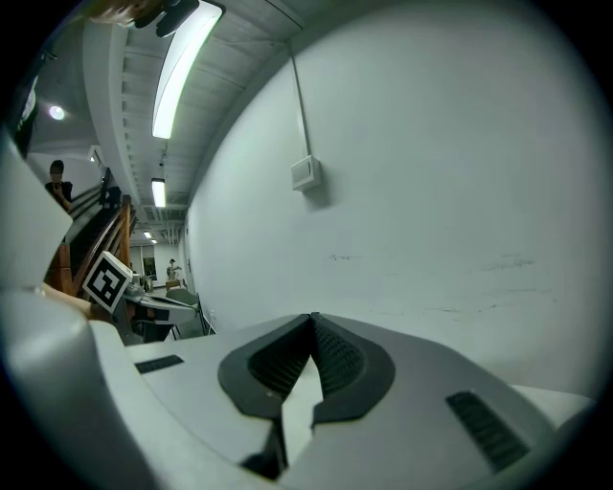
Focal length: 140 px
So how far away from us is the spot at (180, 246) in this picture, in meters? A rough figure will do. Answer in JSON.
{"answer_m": 3.34}
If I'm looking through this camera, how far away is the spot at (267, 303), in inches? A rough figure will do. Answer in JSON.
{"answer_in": 25}
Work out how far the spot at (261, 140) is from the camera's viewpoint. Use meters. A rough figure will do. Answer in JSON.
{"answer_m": 0.62}
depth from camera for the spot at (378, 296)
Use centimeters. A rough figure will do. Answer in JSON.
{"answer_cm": 33}
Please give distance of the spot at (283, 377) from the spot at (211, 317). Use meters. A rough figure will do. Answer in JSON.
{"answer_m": 2.17}
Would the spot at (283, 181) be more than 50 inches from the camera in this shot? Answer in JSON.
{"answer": false}
